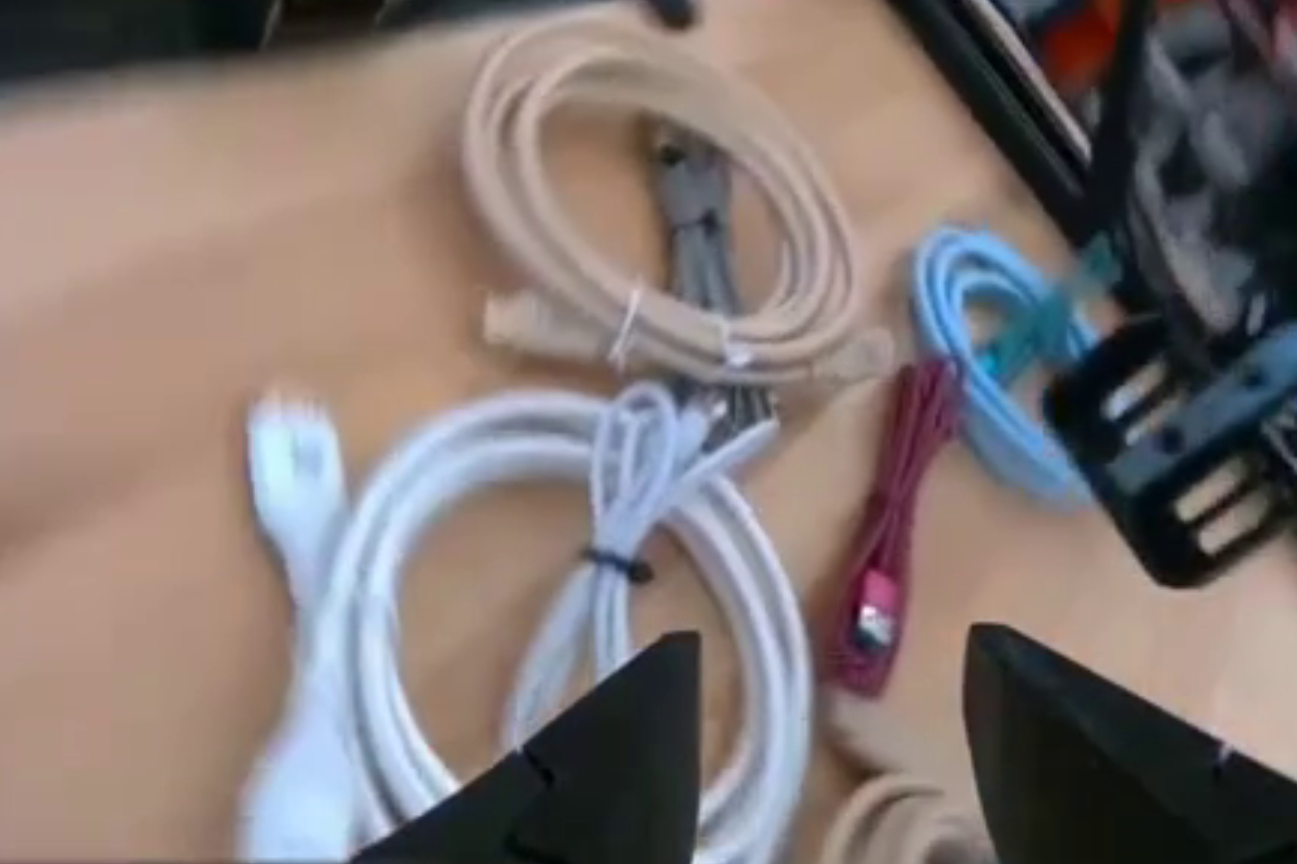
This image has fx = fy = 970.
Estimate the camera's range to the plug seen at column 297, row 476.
212 millimeters.
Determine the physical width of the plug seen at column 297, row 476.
19 millimeters.
